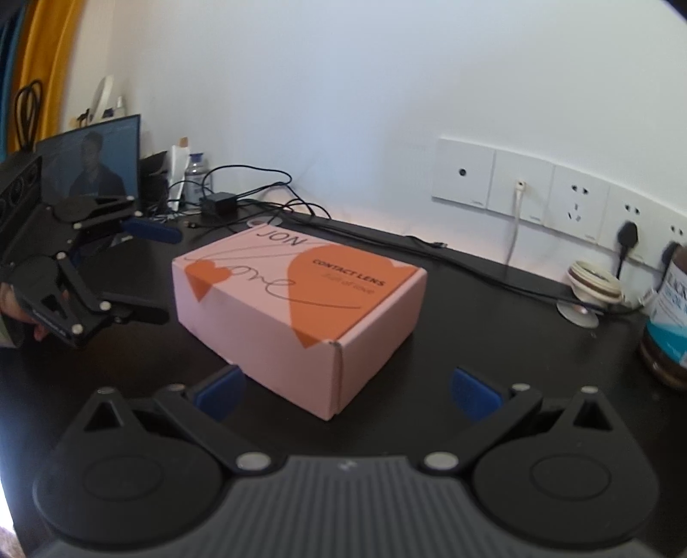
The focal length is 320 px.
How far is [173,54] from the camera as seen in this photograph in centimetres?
63.1

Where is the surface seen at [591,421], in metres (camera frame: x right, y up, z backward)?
(0.069, -0.036, -0.064)

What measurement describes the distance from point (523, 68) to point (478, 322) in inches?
13.72

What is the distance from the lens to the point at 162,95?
2.341 feet

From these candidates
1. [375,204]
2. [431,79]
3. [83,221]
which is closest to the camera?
[83,221]

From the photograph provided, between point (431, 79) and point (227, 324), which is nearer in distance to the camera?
point (227, 324)

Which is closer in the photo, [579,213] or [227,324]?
[227,324]

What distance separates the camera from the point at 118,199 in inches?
9.19

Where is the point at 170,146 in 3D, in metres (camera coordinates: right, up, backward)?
(-0.517, 0.430, -0.763)

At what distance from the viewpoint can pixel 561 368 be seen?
0.732 ft

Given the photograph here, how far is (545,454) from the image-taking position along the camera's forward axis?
0.05 metres

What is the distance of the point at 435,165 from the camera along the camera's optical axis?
424 millimetres

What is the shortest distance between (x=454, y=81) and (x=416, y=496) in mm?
479

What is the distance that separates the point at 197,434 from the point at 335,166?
51.8 cm

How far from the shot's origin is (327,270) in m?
0.23

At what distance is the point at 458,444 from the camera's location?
0.06 m

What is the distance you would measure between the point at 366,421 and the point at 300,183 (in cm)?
48.9

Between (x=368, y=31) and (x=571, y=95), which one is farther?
(x=368, y=31)

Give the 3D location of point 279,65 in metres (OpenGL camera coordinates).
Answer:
(-0.129, 0.440, -0.490)

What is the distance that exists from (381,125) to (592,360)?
42.7cm

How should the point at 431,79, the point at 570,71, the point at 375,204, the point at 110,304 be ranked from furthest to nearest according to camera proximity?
the point at 375,204, the point at 431,79, the point at 570,71, the point at 110,304

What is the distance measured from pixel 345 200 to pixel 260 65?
0.35 m

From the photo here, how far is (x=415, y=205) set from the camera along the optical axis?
0.47 m
